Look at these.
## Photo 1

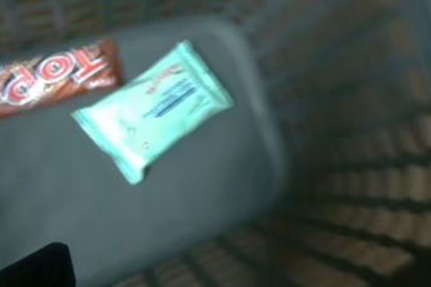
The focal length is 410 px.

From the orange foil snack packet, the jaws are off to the right as seen in the photo.
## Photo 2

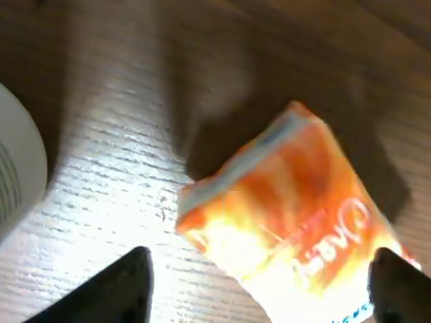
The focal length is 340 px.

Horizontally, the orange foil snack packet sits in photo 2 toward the right.
